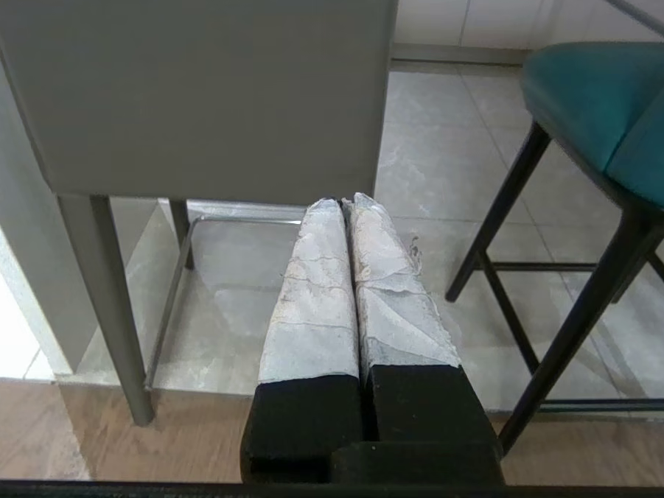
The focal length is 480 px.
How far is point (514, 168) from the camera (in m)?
0.889
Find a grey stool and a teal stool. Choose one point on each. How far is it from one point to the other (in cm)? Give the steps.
Grey stool: pixel (197, 73), depth ~ 44.3 cm
Teal stool: pixel (651, 110), depth ~ 51.6 cm
Gap in the image plane ~ 47.7 cm
Depth gap = 51.6 - 44.3 = 7.3 cm
Straight-line distance = sqrt(gap in the image plane**2 + depth gap**2) = sqrt(47.7**2 + 7.3**2) = 48.3 cm
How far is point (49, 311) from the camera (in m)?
0.878
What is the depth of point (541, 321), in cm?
112.5
